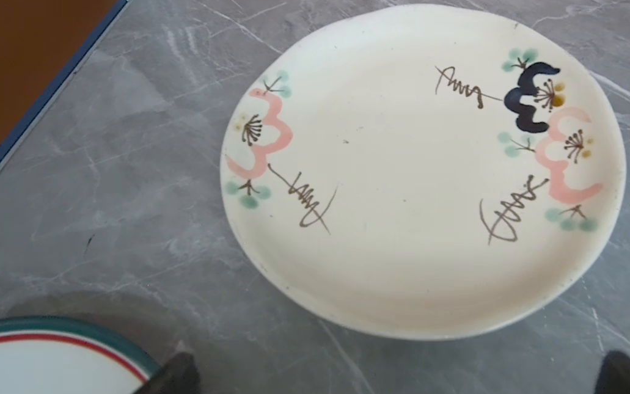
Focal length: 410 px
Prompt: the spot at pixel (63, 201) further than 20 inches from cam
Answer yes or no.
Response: No

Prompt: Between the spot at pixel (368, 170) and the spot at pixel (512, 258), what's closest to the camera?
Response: Pretty sure it's the spot at pixel (512, 258).

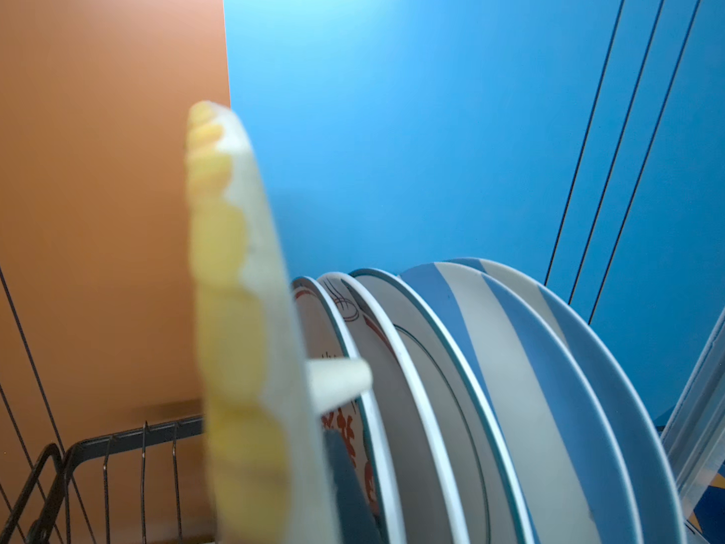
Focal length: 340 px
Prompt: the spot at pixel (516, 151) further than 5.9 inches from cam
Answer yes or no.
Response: Yes

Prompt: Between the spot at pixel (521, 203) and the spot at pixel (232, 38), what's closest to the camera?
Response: Pretty sure it's the spot at pixel (232, 38).

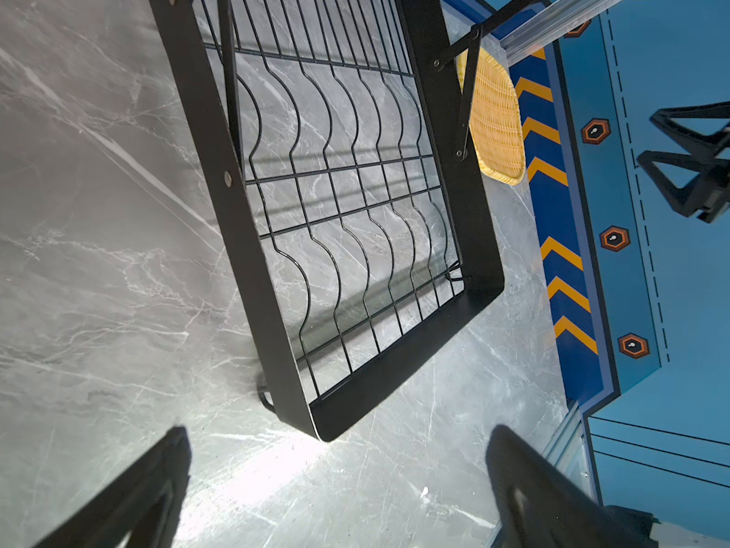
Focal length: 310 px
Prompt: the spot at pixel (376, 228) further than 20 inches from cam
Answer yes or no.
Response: No

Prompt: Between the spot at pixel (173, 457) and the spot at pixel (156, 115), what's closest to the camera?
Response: Pretty sure it's the spot at pixel (173, 457).

